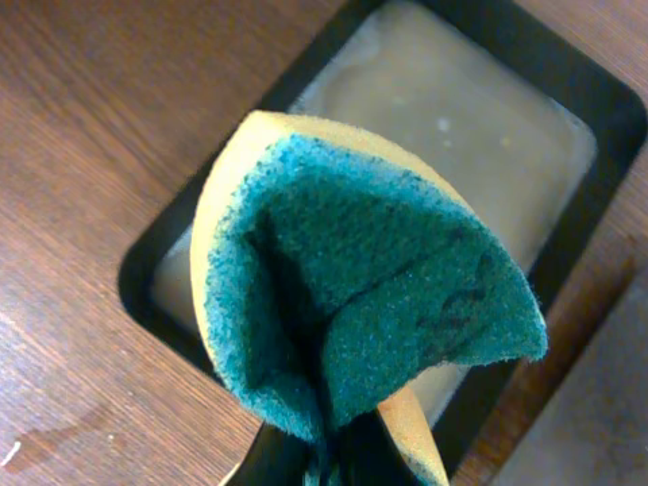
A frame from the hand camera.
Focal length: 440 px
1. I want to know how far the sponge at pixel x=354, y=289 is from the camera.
Roughly 7 cm.
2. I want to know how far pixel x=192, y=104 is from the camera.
Roughly 27 cm.
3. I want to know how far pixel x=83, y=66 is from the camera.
Roughly 27 cm.
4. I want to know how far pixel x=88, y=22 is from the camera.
Roughly 27 cm.
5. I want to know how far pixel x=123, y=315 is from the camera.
Roughly 24 cm.
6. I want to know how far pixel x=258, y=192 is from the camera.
Roughly 6 cm.
